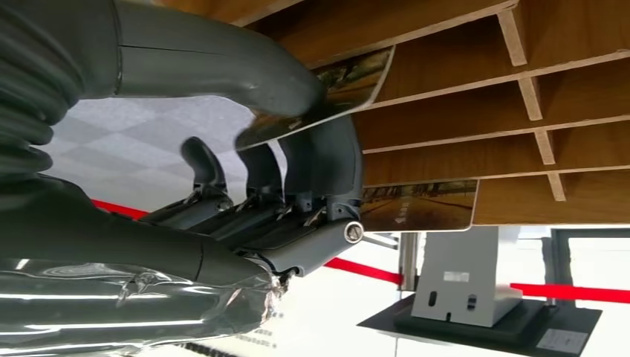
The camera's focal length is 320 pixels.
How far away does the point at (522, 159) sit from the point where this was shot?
around 0.126 meters
